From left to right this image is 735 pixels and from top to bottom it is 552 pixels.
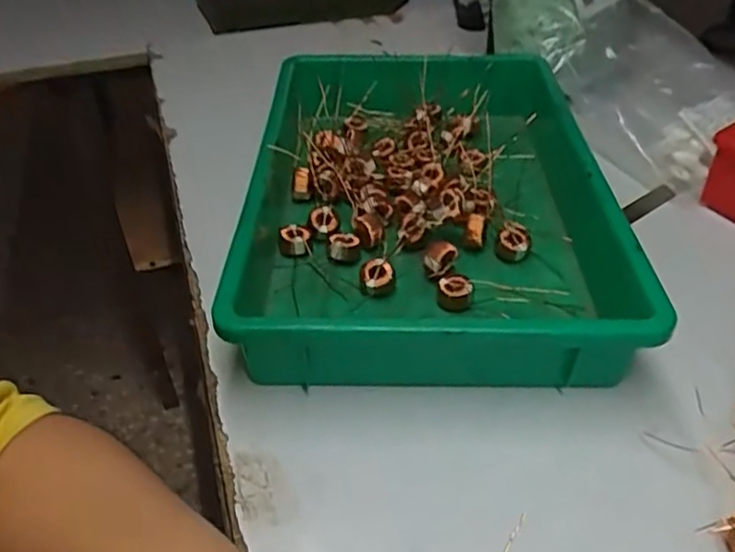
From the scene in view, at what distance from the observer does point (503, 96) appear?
606 millimetres

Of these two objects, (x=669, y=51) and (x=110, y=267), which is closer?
(x=669, y=51)

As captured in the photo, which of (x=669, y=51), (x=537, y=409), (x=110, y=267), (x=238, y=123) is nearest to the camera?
(x=537, y=409)

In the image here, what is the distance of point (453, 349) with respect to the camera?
1.130 ft

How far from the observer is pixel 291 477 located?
13.11 inches

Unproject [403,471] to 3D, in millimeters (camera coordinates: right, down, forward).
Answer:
(18, 101, 333)

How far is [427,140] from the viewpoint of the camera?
0.558 meters

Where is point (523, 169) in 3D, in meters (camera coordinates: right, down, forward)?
(0.123, -0.083, 0.507)

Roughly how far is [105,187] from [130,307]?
0.356 meters

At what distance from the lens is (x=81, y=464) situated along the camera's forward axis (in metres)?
0.303

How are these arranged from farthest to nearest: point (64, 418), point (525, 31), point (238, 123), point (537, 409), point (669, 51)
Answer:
point (238, 123)
point (669, 51)
point (525, 31)
point (537, 409)
point (64, 418)

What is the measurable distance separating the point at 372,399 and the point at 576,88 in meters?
0.414

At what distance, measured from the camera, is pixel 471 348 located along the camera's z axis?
34.5 centimetres

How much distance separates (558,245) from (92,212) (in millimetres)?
1237

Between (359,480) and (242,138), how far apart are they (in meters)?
0.853

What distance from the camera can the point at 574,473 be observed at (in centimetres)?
33.8

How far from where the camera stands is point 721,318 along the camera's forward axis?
1.461 feet

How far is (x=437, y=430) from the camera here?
35.1 centimetres

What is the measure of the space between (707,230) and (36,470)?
0.483 meters

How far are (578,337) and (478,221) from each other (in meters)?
0.149

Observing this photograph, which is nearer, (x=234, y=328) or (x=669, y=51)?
(x=234, y=328)

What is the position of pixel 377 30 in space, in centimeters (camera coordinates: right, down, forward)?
(1.2, -30.2, 78.9)

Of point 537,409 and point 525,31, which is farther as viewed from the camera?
point 525,31
